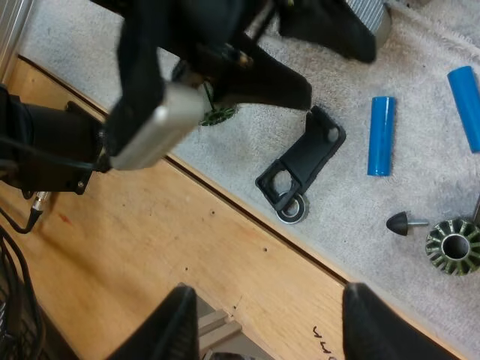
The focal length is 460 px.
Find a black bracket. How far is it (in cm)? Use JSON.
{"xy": [304, 166], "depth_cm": 40.8}
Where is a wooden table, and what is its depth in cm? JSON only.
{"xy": [188, 248], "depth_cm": 48.5}
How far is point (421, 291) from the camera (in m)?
0.370
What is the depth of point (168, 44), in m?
0.246
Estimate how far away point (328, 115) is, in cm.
40.6
